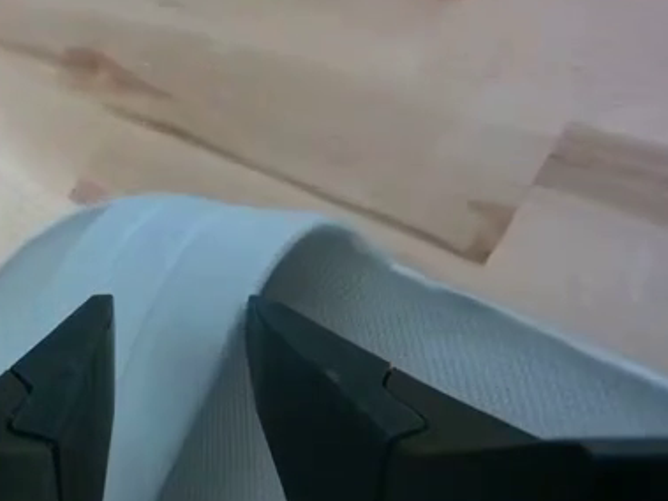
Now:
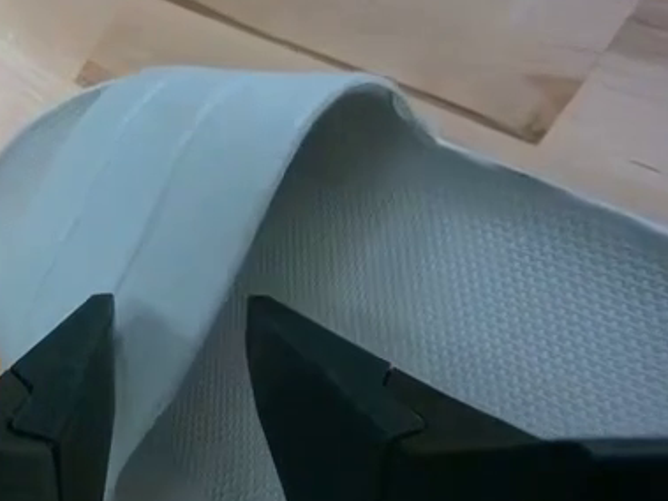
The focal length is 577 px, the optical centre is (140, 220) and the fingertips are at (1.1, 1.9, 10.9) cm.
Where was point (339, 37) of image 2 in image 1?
[306, 164]
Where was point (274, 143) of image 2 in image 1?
[251, 267]
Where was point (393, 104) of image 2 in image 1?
[352, 242]
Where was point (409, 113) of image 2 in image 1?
[366, 248]
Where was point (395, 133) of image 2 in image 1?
[354, 263]
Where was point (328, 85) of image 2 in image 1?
[297, 223]
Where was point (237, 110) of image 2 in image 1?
[219, 236]
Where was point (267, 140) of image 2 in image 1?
[244, 264]
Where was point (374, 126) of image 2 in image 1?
[335, 258]
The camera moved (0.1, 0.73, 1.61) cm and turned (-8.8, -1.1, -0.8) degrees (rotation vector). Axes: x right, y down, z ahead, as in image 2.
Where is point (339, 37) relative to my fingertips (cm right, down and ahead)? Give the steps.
Same point in image 1: (306, 164)
Lens distortion: small
Corrected for the turn = (306, 164) rotated by (8.8, 1.1, 0.8) degrees = (324, 74)
Disparity in y = 74 - 37 = 37 px
Pixels from centre = 74 - 220 = -146 px
Depth = (focal length × move down - pixels from centre × move ahead) / disparity = (577 × 0.73 - (-146) × 1.61) / 37 = (421.21 - (-235.06)) / 37 = 656.27 / 37 = 17.7 cm
Right of the camera = (x - centre x) × depth / focal length = (339 - 140) × 17.7 / 577 = 6.1 cm
Down from the camera = (y - centre y) × depth / focal length = (37 - 220) × 17.7 / 577 = -5.6 cm
From the fingertips = (right, down, depth) - fingertips = (6.1, -5.6, 17.7) - (1.1, 1.9, 10.9) = (5.0, -7.5, 6.8) cm
Between the fingers? no
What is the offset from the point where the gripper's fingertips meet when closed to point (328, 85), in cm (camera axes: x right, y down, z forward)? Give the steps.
Same point in image 1: (297, 223)
Lens distortion: small
Corrected for the turn = (297, 223) rotated by (8.8, 1.1, 0.8) degrees = (311, 136)
Disparity in y = 136 - 85 = 51 px
Pixels from centre = 136 - 220 = -84 px
Depth = (focal length × move down - pixels from centre × move ahead) / disparity = (577 × 0.73 - (-84) × 1.61) / 51 = (421.21 - (-135.24)) / 51 = 556.45 / 51 = 10.9 cm
Right of the camera = (x - centre x) × depth / focal length = (328 - 140) × 10.9 / 577 = 3.6 cm
Down from the camera = (y - centre y) × depth / focal length = (85 - 220) × 10.9 / 577 = -2.6 cm
From the fingertips = (right, down, depth) - fingertips = (3.6, -2.6, 10.9) - (1.1, 1.9, 10.9) = (2.5, -4.5, 0.0) cm
Between the fingers? no
